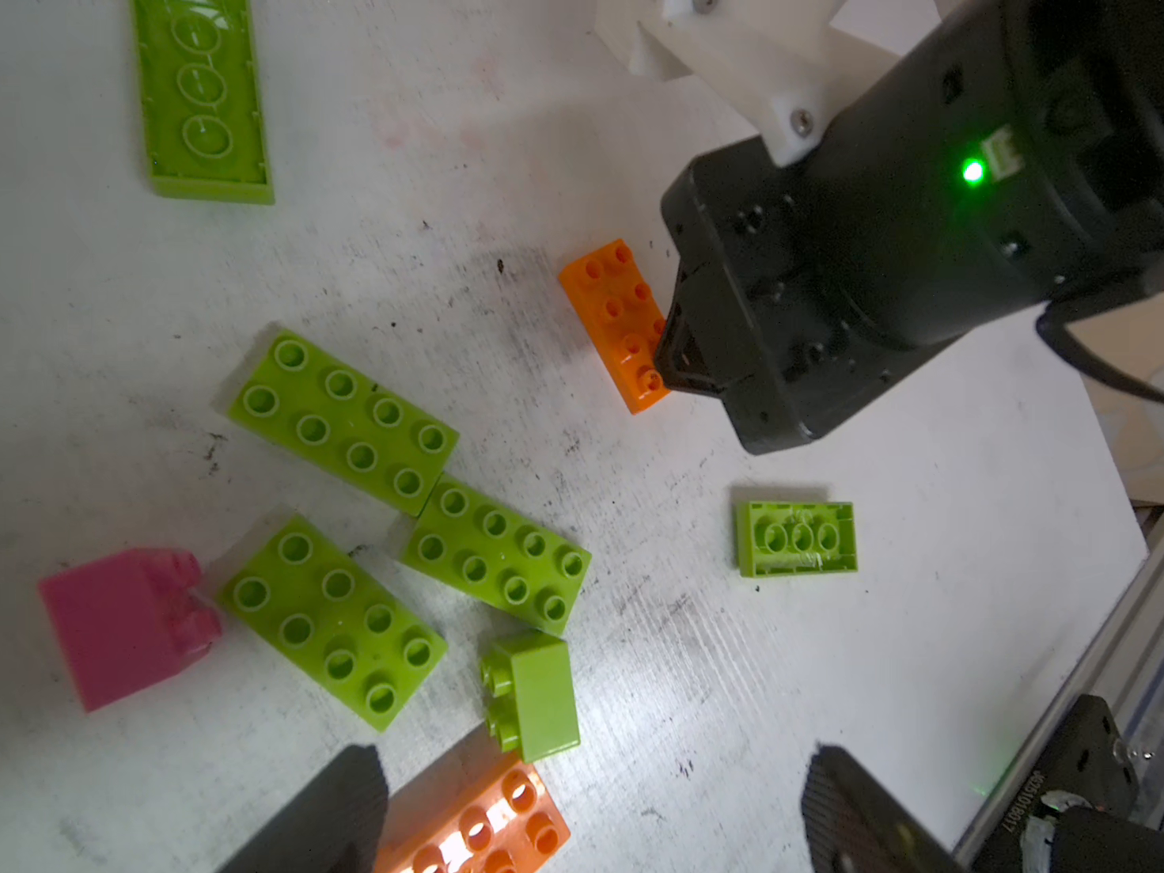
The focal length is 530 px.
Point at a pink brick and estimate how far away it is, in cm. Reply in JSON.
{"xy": [127, 624], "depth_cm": 12.7}
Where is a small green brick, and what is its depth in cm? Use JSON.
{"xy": [532, 694], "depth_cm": 16.5}
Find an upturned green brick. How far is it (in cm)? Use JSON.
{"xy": [796, 540], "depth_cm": 24.6}
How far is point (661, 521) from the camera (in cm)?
22.6
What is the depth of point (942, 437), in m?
0.310
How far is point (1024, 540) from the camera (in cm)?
33.2
